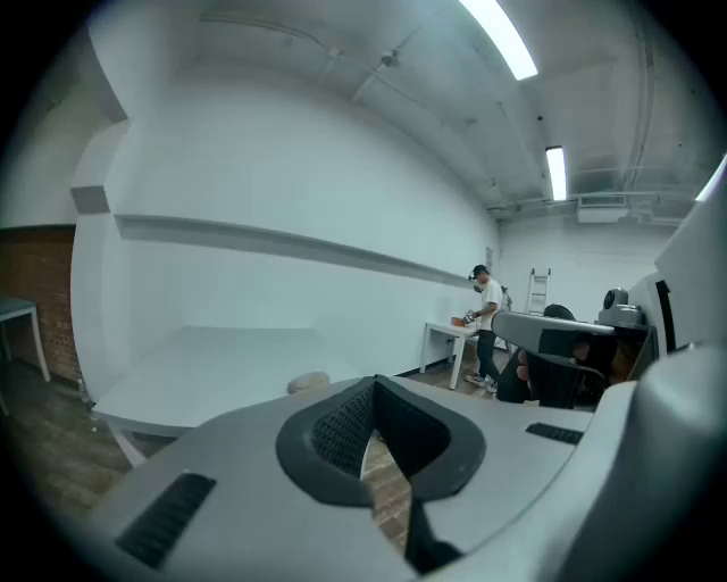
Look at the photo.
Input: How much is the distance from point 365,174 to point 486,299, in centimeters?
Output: Straight line: 194.8 cm.
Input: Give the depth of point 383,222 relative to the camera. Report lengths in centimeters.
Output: Approximately 162.5 cm.
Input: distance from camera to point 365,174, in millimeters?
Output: Maybe 1466 mm.
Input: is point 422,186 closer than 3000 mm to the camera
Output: yes
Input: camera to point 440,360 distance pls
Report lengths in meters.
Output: I'd estimate 2.694 m.
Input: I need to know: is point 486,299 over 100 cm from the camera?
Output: yes
